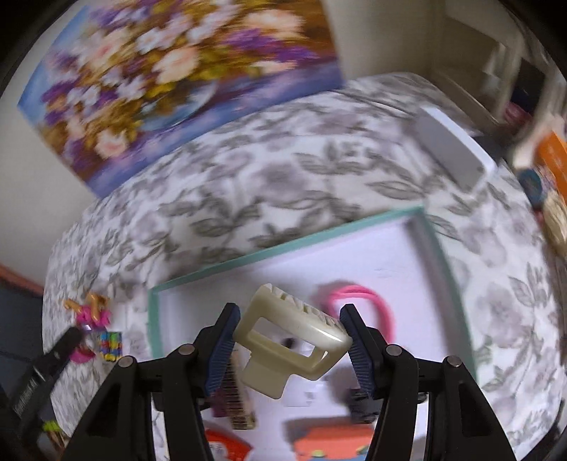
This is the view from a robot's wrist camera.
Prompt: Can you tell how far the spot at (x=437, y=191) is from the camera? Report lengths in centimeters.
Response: 19.3cm

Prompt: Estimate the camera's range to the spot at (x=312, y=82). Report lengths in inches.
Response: 10.8in

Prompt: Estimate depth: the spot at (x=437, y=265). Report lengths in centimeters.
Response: 15.9cm

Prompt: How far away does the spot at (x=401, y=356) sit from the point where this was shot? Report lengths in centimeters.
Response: 6.7cm

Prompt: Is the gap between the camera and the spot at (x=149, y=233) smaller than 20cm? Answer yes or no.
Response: no

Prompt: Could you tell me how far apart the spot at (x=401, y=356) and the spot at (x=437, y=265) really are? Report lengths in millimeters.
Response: 131mm

